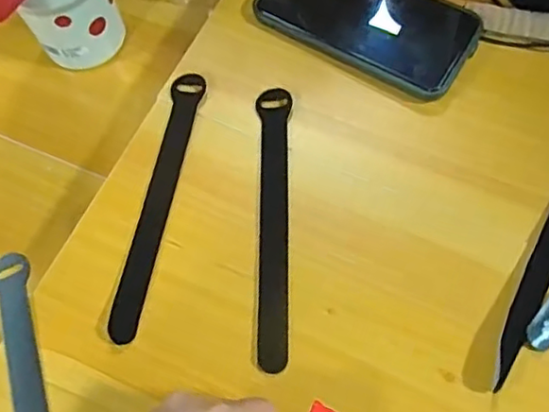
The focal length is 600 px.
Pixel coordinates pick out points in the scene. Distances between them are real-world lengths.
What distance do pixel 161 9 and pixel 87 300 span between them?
0.959 ft

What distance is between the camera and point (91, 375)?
0.374 metres

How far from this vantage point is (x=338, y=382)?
0.359 m

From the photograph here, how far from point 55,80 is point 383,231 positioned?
320 mm

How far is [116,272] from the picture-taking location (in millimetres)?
396

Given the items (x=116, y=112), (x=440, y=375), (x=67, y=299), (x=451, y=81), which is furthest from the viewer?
(x=116, y=112)

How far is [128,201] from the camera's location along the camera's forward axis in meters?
0.418

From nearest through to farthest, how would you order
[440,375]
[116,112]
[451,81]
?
1. [440,375]
2. [451,81]
3. [116,112]

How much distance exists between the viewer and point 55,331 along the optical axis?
38.4 cm

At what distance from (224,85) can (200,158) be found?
0.201ft

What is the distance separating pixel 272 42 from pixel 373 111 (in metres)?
0.097

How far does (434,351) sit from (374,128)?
0.160 m

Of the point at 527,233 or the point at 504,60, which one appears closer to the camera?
the point at 527,233

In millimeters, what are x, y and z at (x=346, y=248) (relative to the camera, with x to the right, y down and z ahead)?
(47, 28, 393)

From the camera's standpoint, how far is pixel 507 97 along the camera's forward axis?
431 mm

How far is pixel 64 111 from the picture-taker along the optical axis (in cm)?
51.2

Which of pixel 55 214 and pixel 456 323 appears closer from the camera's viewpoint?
pixel 456 323

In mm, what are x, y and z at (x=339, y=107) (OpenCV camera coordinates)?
(47, -71, 433)

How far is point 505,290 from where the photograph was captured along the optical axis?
1.216ft

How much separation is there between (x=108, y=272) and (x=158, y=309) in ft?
0.140

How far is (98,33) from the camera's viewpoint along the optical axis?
0.501 meters

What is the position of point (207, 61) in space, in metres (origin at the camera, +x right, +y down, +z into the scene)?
(-0.050, -0.109, 0.456)

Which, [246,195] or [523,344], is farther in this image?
[246,195]
